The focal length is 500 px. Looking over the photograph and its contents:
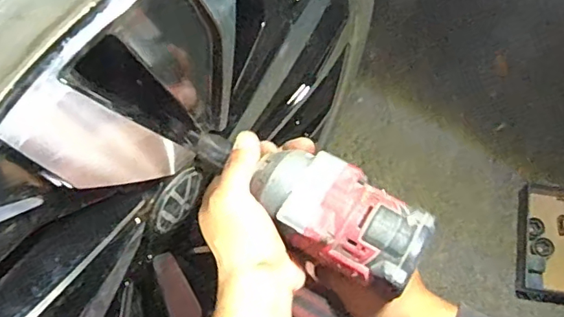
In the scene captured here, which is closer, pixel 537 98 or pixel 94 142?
pixel 94 142

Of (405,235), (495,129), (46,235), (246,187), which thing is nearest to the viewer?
(46,235)

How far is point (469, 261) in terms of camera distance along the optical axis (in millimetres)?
713

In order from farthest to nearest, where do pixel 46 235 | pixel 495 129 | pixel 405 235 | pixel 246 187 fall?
pixel 495 129 > pixel 246 187 > pixel 405 235 > pixel 46 235

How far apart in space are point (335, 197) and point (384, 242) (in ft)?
0.16

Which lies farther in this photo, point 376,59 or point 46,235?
point 376,59

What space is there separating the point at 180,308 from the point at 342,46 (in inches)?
12.78

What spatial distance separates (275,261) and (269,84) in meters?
0.15

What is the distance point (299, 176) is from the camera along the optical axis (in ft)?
1.23

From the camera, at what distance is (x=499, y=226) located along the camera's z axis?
0.71m

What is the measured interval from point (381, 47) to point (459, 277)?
393mm

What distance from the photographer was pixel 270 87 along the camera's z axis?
0.43 meters

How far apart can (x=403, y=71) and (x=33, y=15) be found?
0.71m

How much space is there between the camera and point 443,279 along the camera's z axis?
0.72 metres

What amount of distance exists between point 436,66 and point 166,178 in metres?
0.56

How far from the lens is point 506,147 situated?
75.7cm

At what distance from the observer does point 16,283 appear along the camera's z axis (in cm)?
29.5

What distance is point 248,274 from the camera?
1.203 feet

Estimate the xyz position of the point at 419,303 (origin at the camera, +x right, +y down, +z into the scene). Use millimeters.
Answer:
(117, 122, 413)

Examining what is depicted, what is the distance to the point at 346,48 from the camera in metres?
0.55

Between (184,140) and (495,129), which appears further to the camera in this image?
(495,129)

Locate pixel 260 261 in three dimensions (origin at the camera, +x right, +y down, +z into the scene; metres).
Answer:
(-0.014, 0.076, 0.370)

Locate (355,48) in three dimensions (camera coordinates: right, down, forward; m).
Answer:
(0.085, -0.126, 0.560)
